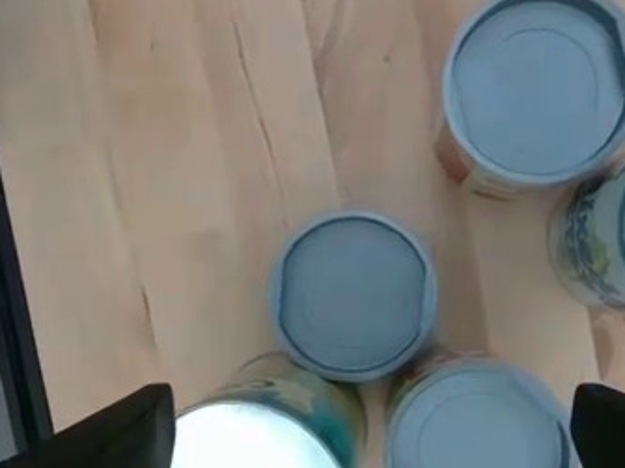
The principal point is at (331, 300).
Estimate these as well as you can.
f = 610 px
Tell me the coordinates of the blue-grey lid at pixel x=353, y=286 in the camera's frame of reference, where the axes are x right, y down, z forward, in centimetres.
1.0, -0.7, 23.2
